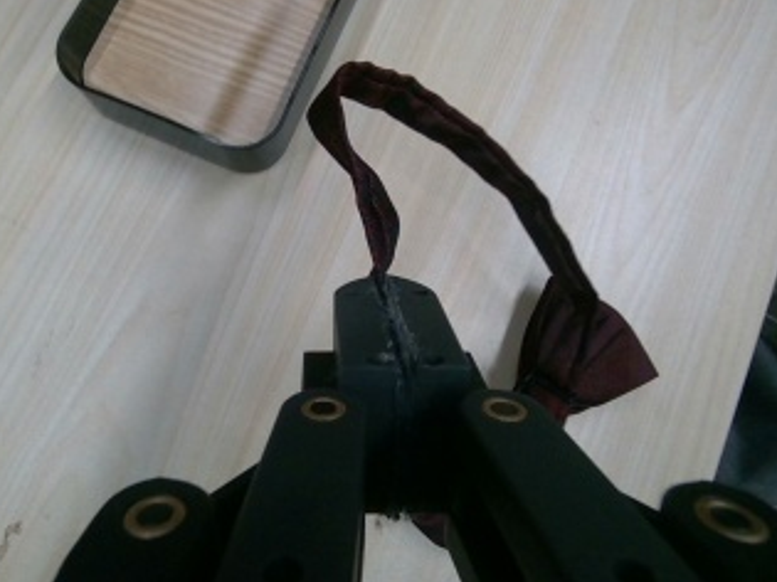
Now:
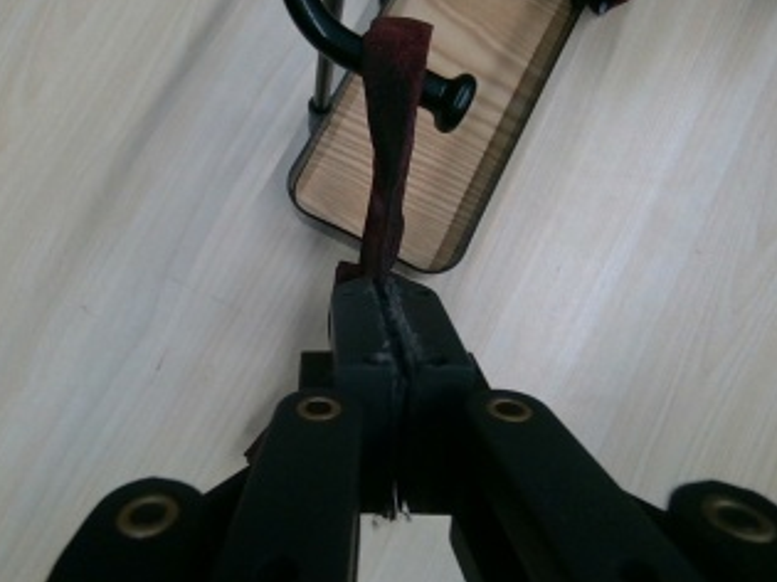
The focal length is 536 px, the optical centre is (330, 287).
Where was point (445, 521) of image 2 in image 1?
hidden
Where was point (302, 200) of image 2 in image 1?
[91, 83]
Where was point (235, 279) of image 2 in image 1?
[18, 188]
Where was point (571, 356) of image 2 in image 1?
[446, 256]
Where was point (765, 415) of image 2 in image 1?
[696, 314]
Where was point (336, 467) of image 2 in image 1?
on the gripper
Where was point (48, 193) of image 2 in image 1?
out of view
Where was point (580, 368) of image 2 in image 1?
[459, 271]
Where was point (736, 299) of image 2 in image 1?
[648, 175]
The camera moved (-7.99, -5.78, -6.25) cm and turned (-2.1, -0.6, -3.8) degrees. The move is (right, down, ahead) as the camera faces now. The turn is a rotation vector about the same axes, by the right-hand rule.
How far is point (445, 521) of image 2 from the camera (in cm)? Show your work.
Same point in image 1: hidden, so can't triangulate
Depth ~ 28.8 cm
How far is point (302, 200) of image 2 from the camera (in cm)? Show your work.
Same point in image 1: (91, 83)
Lens distortion: small
With the camera's turn undone = (91, 83) rotated by (2.1, 0.6, 3.8) degrees = (109, 46)
Parallax in x = 109 - 302 = -193 px
Pixels from centre = 109 - 330 = -221 px
Depth = (focal length * move right - pixels from centre * move ahead) / parallax = (536 * (-7.99) - (-221) * (-6.25)) / (-193) = (-4282.64 - 1381.25) / (-193) = -5663.89 / (-193) = 29.3 cm
